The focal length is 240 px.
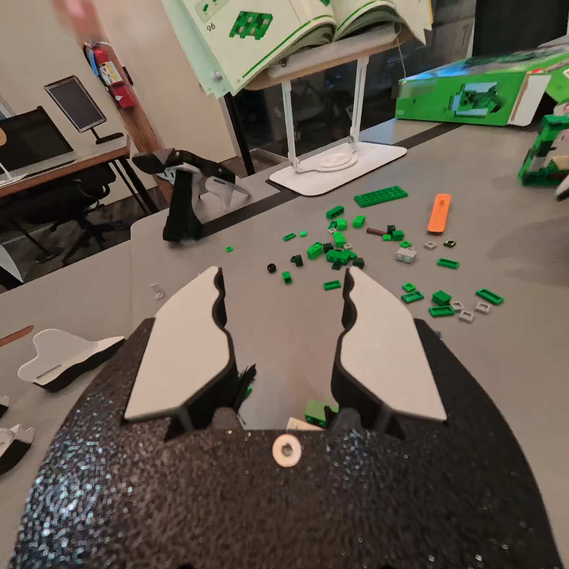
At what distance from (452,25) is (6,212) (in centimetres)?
476.2

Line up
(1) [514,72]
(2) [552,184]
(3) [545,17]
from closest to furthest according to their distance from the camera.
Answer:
(2) [552,184], (1) [514,72], (3) [545,17]

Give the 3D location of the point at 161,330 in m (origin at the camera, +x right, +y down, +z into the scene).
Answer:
(-0.043, 0.016, 0.084)

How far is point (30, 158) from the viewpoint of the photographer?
1.803m

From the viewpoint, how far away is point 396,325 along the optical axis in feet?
0.284

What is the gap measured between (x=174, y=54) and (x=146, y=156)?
3.592m

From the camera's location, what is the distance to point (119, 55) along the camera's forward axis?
251.4cm

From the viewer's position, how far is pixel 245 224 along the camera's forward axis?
14.34 inches

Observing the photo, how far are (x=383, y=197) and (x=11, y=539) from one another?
468 mm

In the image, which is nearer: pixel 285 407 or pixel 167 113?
pixel 285 407

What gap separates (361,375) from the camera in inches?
2.72

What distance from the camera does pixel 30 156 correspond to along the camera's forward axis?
1.799 m

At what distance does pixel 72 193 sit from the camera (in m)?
1.233

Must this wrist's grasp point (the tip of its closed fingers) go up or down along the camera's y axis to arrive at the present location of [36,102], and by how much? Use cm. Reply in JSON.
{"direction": "up", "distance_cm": 186.3}

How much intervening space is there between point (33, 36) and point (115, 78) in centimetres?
165.5

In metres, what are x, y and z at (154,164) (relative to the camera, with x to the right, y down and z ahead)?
(-0.168, -0.156, 0.310)

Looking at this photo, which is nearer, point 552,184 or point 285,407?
point 285,407

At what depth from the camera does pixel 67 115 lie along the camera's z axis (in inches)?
75.48

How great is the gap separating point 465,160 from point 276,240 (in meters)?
0.321

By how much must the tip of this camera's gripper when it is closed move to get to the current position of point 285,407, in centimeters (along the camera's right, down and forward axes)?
(-0.1, 9.3, 1.7)

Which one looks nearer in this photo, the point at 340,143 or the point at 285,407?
the point at 285,407

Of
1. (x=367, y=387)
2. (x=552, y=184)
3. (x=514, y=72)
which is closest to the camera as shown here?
(x=367, y=387)

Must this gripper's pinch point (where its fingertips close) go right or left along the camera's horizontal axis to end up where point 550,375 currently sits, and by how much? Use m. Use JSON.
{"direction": "right", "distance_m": 0.158}

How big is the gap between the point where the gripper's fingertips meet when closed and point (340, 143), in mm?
533

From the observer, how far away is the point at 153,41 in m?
2.572

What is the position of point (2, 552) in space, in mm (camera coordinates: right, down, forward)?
(-188, 178, 159)

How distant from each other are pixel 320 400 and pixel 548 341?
154 mm
